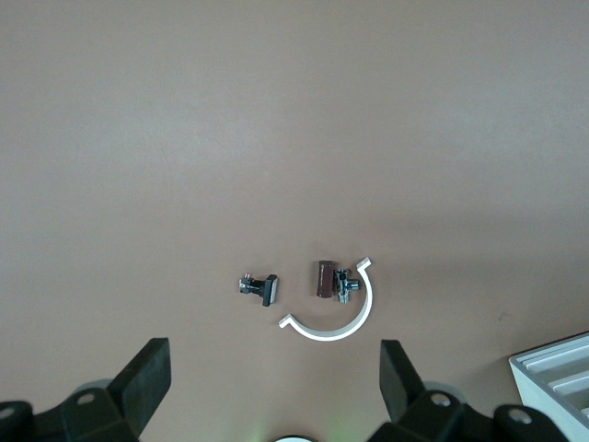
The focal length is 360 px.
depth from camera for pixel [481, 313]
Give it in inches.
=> 25.5 in
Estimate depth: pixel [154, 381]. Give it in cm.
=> 13.5 cm
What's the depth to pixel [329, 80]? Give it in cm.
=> 59.3 cm
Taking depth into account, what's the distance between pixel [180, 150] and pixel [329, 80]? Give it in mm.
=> 280 mm
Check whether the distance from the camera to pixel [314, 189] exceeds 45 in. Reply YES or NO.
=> NO
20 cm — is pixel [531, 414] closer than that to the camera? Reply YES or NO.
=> YES
